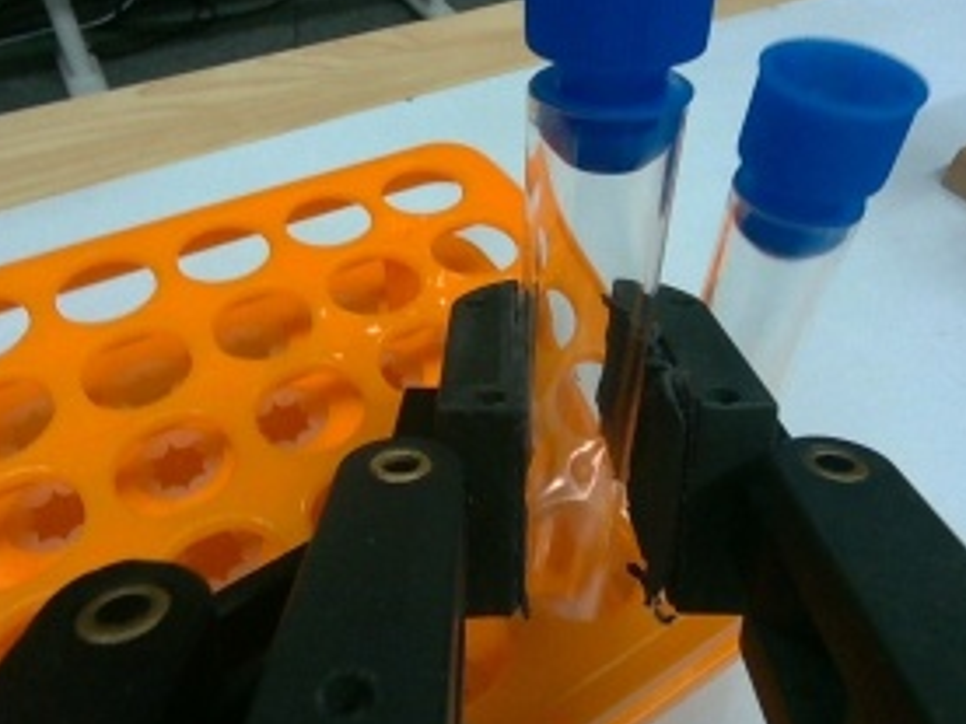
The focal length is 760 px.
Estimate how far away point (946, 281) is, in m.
0.23
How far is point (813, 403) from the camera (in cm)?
19.6
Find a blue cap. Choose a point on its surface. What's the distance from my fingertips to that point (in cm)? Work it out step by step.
Where the fingertips would meet: at (565, 373), depth ≈ 11.4 cm
Blue cap: at (838, 96), depth ≈ 7.3 cm
Ahead = object depth - fingertip depth = 7.3 - 11.4 = -4.1 cm
Right of the fingertips ≈ 2.3 cm
Down from the fingertips ≈ -3.0 cm
Distance = √(ahead² + right² + down²) = √((-4.1)² + 2.3² + (-3.0)²) = 5.6 cm
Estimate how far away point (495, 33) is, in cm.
38.0
